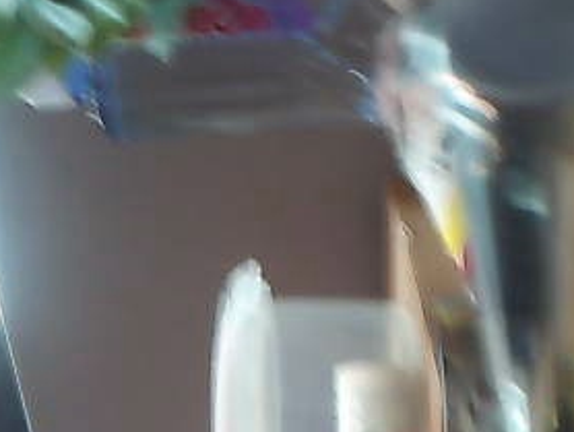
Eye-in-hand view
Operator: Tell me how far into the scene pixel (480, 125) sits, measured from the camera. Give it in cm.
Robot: 7.3 centimetres
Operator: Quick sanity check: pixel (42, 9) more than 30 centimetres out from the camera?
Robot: no
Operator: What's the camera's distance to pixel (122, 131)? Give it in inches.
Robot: 14.1 inches
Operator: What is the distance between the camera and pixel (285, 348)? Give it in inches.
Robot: 15.7 inches
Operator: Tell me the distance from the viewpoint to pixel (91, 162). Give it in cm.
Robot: 54.2 centimetres
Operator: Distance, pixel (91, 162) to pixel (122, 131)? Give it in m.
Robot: 0.190 metres
